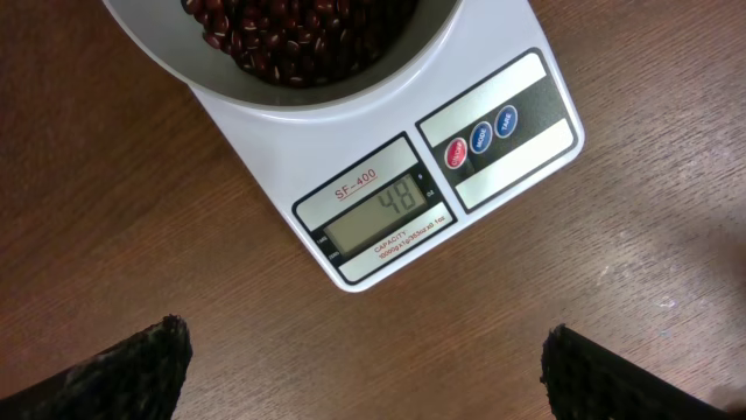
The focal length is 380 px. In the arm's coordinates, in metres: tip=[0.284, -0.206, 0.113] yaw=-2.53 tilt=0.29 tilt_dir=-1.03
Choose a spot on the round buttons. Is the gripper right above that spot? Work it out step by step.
Round buttons: pixel (480, 131)
Going straight down, the gripper lands at: (367, 241)
Offset right in the image: about 0.055 m
Offset up in the image: about 0.058 m
Image right, in the arm's axes = (cos(yaw), sin(yaw)) = (cos(-2.53), sin(-2.53)) = (-0.819, -0.574)
Image up, in the arm's axes = (-sin(yaw), cos(yaw)) = (0.574, -0.819)
Move = offset right * image right + offset up * image up = 0.055 * (-0.819, -0.574) + 0.058 * (0.574, -0.819) = (-0.012, -0.079) m
Target = tip + move = (0.284, -0.206) + (-0.012, -0.079) = (0.272, -0.285) m
Length of the move = sqrt((-0.012)^2 + (-0.079)^2) = 0.080 m
Lined up (within 0.02 m)? 0.080 >= 0.02, so no
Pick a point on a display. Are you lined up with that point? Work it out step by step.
Display: pixel (385, 219)
Going straight down, the gripper lands at: (367, 241)
Offset right in the image: about 0.009 m
Offset up in the image: about 0.012 m
Image right, in the arm's axes = (cos(yaw), sin(yaw)) = (cos(-2.53), sin(-2.53)) = (-0.819, -0.574)
Image up, in the arm's axes = (-sin(yaw), cos(yaw)) = (0.574, -0.819)
Move = offset right * image right + offset up * image up = 0.009 * (-0.819, -0.574) + 0.012 * (0.574, -0.819) = (0.000, -0.015) m
Target = tip + move = (0.284, -0.206) + (0.000, -0.015) = (0.284, -0.221) m
Length of the move = sqrt(0.000^2 + (-0.015)^2) = 0.015 m
Lined up (within 0.02 m)? 0.015 < 0.02, so yes
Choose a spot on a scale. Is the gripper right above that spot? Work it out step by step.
Scale: pixel (513, 175)
Going straight down, the gripper lands at: (367, 241)
Offset right in the image: about 0.075 m
Offset up in the image: about 0.035 m
Image right, in the arm's axes = (cos(yaw), sin(yaw)) = (cos(-2.53), sin(-2.53)) = (-0.819, -0.574)
Image up, in the arm's axes = (-sin(yaw), cos(yaw)) = (0.574, -0.819)
Move = offset right * image right + offset up * image up = 0.075 * (-0.819, -0.574) + 0.035 * (0.574, -0.819) = (-0.041, -0.072) m
Target = tip + move = (0.284, -0.206) + (-0.041, -0.072) = (0.243, -0.278) m
Length of the move = sqrt((-0.041)^2 + (-0.072)^2) = 0.083 m
Lined up (within 0.02 m)? 0.083 >= 0.02, so no
